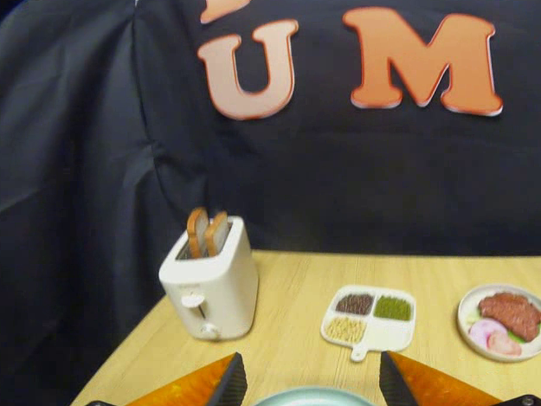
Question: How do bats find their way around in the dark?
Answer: Most bats use echolocation, making high-pitched calls and listening for the echoes.

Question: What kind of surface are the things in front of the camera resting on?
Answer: A light wooden tabletop

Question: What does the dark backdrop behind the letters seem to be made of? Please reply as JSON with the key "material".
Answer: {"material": "fabric"}

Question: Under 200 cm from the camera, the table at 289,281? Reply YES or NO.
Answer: YES

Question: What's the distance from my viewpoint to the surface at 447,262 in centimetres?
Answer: Its depth is about 59.5 cm.

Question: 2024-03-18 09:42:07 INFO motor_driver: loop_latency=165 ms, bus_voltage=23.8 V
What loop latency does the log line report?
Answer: 165 ms

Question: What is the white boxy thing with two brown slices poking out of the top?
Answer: A toaster

